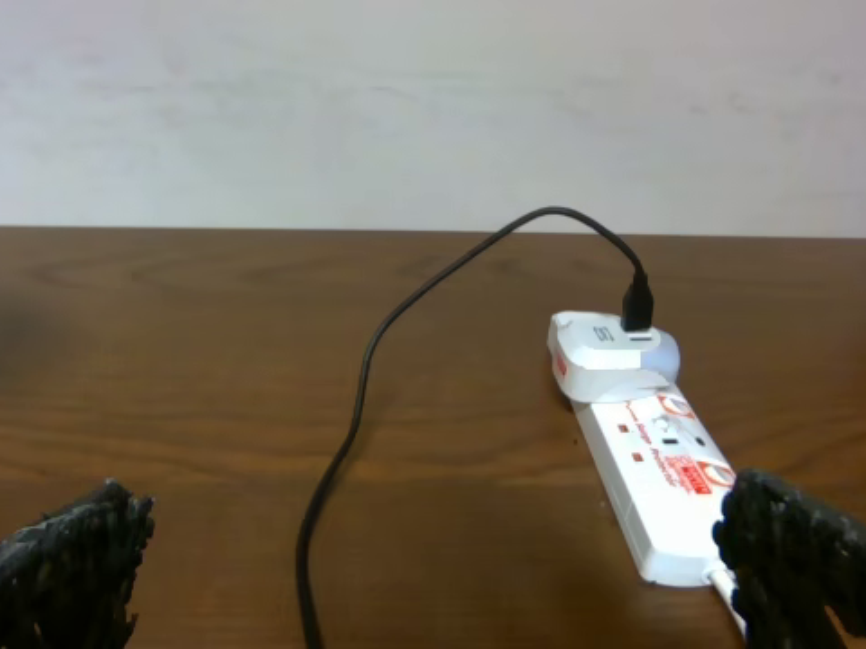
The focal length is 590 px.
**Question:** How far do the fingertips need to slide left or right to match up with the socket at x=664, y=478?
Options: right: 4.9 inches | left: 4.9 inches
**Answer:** right: 4.9 inches

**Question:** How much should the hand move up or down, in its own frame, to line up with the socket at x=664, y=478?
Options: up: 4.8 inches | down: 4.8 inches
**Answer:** down: 4.8 inches

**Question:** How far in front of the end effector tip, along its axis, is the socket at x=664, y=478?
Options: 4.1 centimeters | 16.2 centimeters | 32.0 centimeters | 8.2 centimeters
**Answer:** 16.2 centimeters

